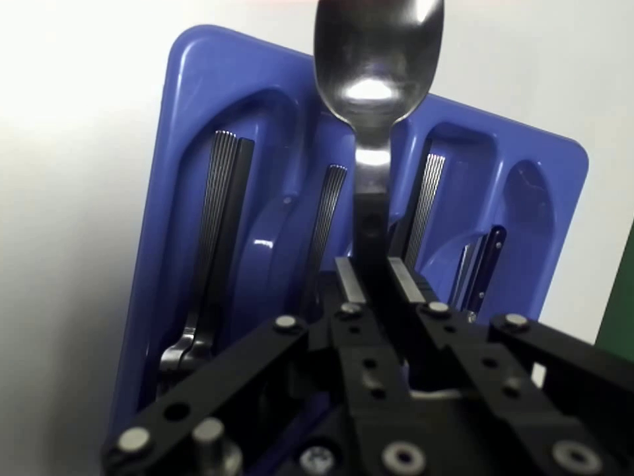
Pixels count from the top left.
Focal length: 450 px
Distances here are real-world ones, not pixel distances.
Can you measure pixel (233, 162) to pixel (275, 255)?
6.5 cm
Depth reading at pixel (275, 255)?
28.7 cm
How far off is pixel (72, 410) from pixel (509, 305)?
30.5 cm
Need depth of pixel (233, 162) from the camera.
26.3 cm
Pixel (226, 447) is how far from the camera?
8.7 cm
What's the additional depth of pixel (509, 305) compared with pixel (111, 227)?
9.4 cm
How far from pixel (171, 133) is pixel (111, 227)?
7.7 cm
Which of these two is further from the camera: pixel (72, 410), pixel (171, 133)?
pixel (72, 410)
